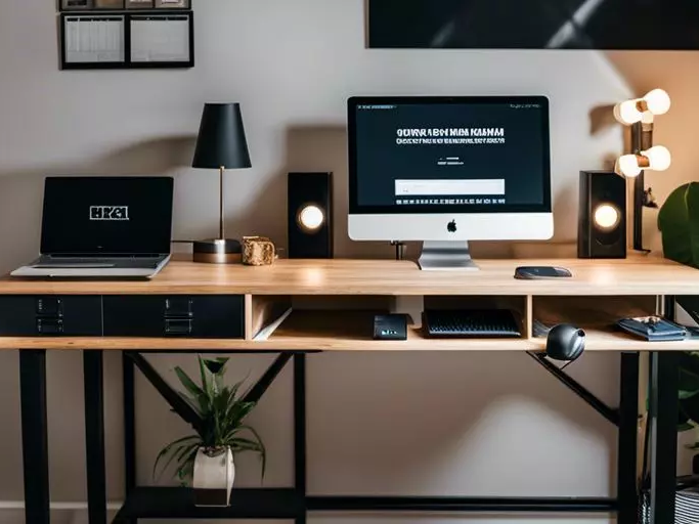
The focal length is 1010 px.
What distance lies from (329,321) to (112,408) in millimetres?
875

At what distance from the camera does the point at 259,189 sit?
3067 mm

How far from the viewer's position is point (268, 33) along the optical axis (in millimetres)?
3014

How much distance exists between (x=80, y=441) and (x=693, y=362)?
1.90 metres

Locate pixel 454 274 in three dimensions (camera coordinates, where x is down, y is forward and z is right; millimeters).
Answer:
(33, 2582, 270)

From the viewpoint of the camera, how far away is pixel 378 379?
3.15 metres

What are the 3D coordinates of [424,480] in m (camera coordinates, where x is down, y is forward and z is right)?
(0.69, 3.18, 0.24)

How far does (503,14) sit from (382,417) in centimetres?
128

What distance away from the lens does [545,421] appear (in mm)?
3153

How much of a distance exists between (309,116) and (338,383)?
0.83 m

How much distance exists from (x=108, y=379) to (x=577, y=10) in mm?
1827

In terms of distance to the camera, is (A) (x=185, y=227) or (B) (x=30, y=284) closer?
(B) (x=30, y=284)

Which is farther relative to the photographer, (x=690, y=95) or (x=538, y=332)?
(x=690, y=95)

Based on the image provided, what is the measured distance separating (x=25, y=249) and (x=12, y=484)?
76 cm

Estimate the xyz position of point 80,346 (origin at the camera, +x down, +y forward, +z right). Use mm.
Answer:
(205, 2449, -652)

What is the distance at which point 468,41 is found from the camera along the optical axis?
2.99 metres

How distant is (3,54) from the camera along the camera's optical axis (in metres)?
3.05

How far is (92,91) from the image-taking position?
3.05 meters

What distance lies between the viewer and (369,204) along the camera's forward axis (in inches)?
109

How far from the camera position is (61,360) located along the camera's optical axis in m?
3.18

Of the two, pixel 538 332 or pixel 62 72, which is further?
pixel 62 72
